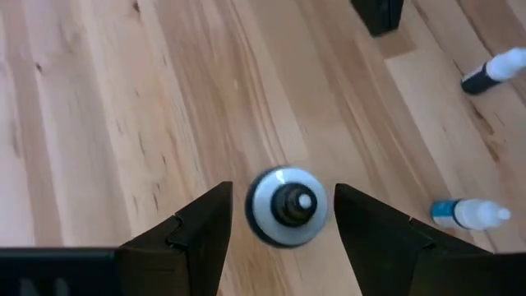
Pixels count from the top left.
Tell me how far the end effector's fingertips are from the white-capped bottle @ (472, 214). (in mm) A rough figure will do. Reply in plain English. Answer: Distance from the fingertips to the white-capped bottle @ (472, 214): 120 mm.
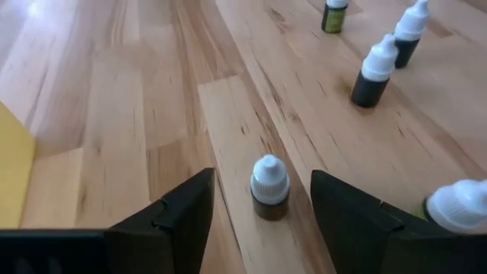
Tell me how far the end effector's fingertips are from the white cap @ (269, 179). (in mm) A rough figure will do. Reply in plain English. Answer: Distance from the fingertips to the white cap @ (269, 179): 9 mm.
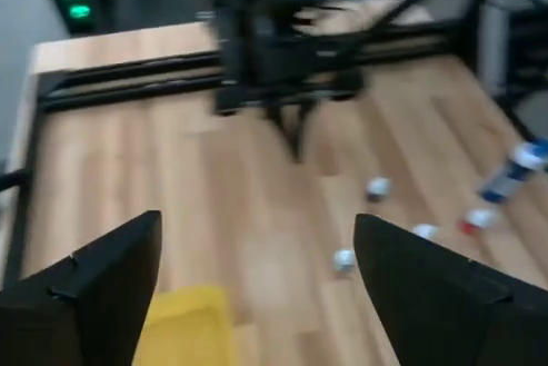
Tell me how far the end effector's fingertips are from the blue-tipped bottle @ (532, 154). (in mm) A rough figure will do. Reply in plain English. Answer: Distance from the fingertips to the blue-tipped bottle @ (532, 154): 449 mm.
